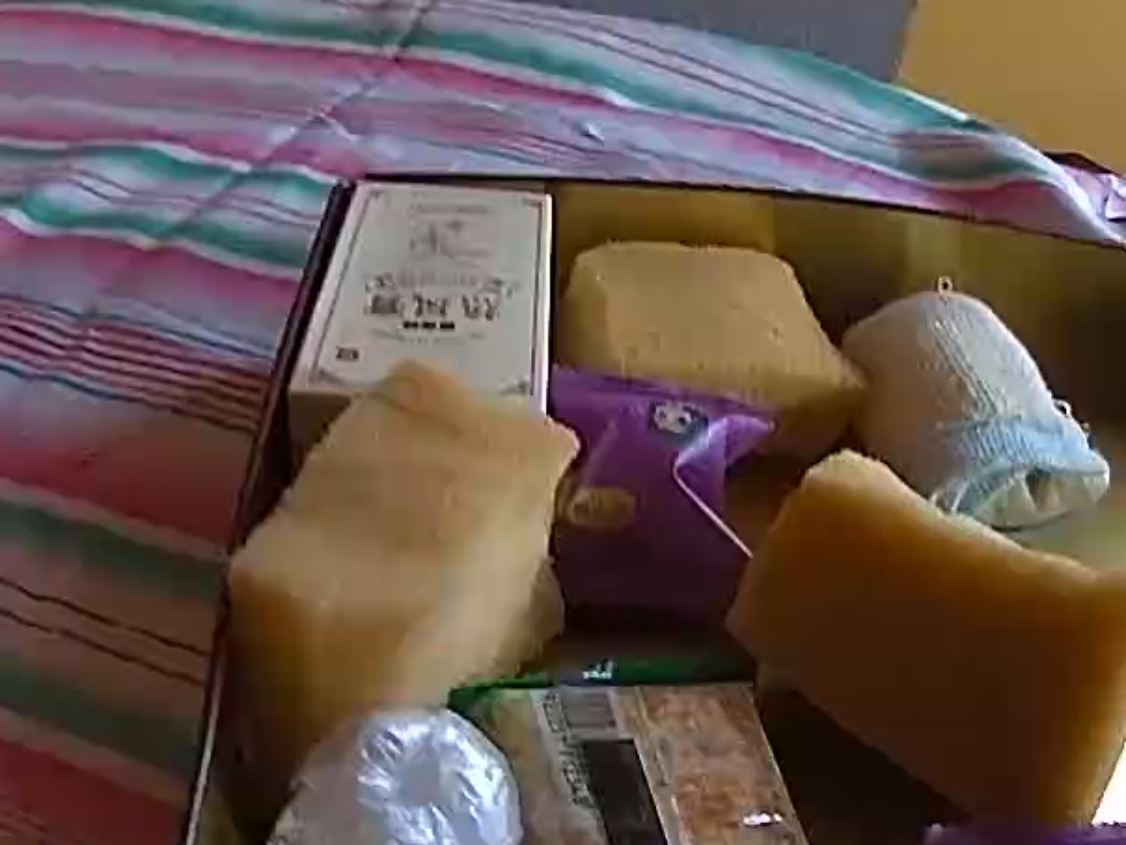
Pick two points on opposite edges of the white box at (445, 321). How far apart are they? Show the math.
Physical size: about 5.5 cm
Edges: (297, 317), (550, 324)
Size in the image = sqrt((550 - 297)^2 + (324 - 317)^2) = 253 px
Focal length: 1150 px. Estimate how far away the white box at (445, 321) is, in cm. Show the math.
Depth = focal length * physical size / size in the image = 1150 * 5.5 / 253 = 25.0 cm
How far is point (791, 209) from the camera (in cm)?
30.4
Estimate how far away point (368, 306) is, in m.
0.239
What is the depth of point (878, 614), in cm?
20.0
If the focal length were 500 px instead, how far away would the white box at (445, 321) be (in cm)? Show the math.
Depth = focal length * physical size / size in the image = 500 * 5.5 / 253 = 10.9 cm
